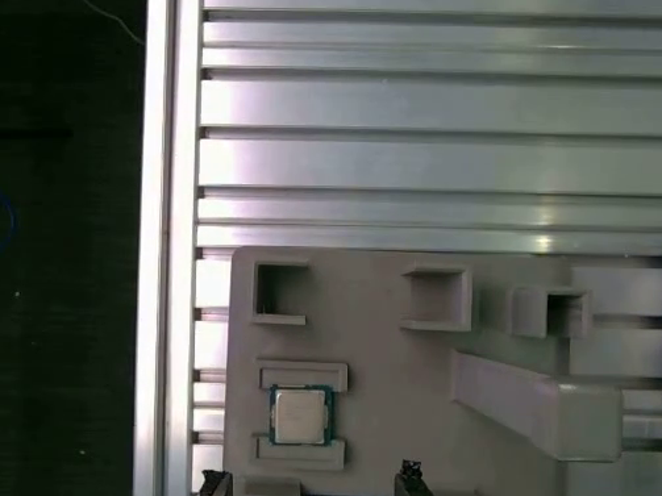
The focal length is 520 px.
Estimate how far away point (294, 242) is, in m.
0.341
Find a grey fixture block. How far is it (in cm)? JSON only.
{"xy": [571, 422], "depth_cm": 19.0}
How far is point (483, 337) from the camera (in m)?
0.332
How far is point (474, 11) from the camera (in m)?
0.344
